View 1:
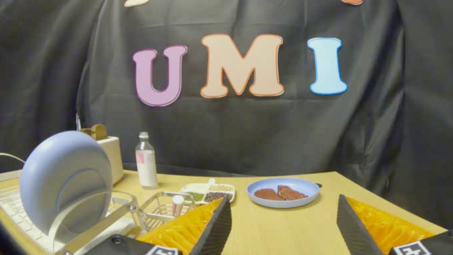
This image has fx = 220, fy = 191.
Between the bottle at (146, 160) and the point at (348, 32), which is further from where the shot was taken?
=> point at (348, 32)
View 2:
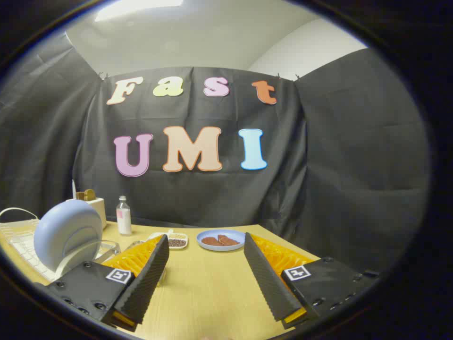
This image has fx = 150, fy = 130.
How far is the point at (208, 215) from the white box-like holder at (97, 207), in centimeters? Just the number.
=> 62.8
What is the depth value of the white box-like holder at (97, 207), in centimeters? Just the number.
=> 46.1
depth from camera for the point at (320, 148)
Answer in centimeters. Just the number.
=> 85.3
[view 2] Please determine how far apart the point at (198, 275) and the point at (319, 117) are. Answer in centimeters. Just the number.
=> 115.4
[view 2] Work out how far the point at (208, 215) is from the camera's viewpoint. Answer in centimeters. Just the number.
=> 89.6
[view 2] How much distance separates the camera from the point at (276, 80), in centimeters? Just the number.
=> 112.1
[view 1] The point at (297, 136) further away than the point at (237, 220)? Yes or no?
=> Yes
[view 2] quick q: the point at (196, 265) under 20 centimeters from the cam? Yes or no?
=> No
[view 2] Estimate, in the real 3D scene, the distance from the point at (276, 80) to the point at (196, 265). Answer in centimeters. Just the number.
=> 156.0
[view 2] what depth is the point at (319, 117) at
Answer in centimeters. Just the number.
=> 86.0
